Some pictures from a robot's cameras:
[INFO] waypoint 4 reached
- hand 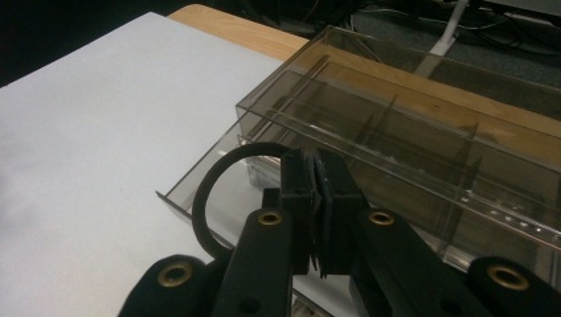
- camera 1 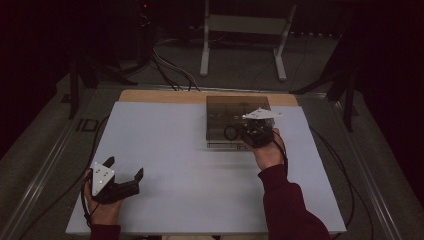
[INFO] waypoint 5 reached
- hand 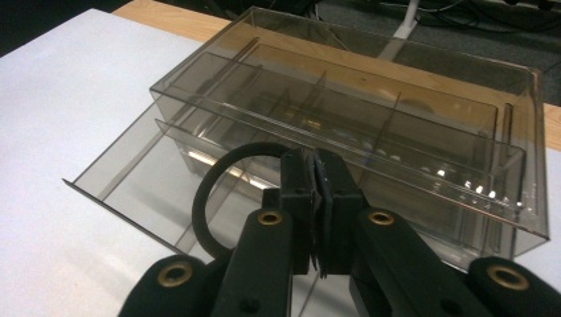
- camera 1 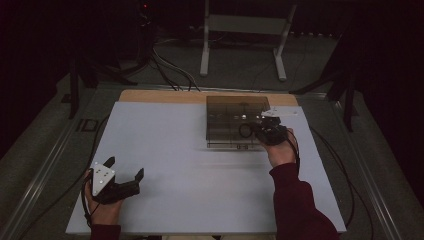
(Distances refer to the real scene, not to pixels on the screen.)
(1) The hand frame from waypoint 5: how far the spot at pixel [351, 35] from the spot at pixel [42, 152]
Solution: ~13.2 inches
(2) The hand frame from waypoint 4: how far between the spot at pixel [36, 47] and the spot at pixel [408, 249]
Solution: ~25.3 inches
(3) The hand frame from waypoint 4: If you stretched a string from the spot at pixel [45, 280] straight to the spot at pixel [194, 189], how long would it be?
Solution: ~6.4 inches
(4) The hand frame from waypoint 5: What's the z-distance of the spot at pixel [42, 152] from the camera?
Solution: ~12.1 inches
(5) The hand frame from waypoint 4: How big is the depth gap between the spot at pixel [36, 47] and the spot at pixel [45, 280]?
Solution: ~9.9 inches
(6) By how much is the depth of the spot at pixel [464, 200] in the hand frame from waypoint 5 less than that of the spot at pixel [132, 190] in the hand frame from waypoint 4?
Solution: 5.8 inches
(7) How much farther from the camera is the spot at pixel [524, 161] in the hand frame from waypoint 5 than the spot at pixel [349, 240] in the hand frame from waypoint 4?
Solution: 2.8 inches
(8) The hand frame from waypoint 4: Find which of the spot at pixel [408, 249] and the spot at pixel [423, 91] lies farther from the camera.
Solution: the spot at pixel [423, 91]
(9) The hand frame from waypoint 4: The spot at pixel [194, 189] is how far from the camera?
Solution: ~7.4 inches
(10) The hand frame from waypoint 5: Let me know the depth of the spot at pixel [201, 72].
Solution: ~8.8 inches
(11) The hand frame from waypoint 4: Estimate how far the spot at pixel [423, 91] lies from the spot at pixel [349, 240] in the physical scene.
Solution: ~8.2 inches
